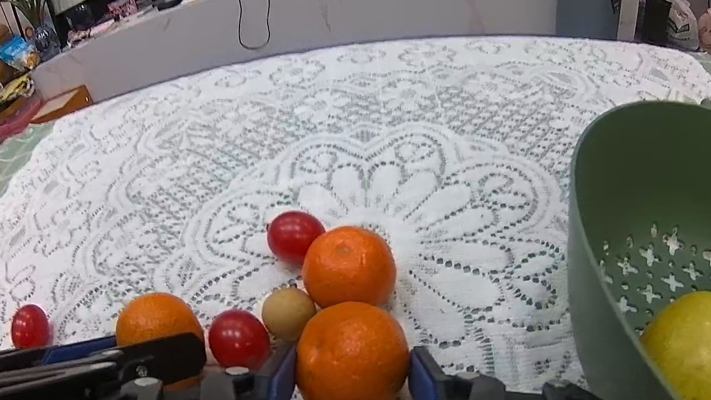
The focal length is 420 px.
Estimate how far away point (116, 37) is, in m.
1.426
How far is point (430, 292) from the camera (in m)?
0.211
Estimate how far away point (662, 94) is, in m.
0.318
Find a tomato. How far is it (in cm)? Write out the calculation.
Location: (293, 231)
Edges: (276, 256), (307, 213)
Apparent size = √((307 - 276)² + (256 - 213)²) = 53 px
True size ≈ 2.8 cm
Depth = focal length · true size / apparent size = 420 · 2.8 / 53 = 22.2 cm
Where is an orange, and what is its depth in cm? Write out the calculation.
Location: (352, 365)
Edges: (297, 359), (408, 366)
Apparent size = √((408 - 297)² + (366 - 359)²) = 111 px
True size ≈ 3.8 cm
Depth = focal length · true size / apparent size = 420 · 3.8 / 111 = 14.4 cm
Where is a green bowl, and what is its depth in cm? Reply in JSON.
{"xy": [678, 191], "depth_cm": 18.5}
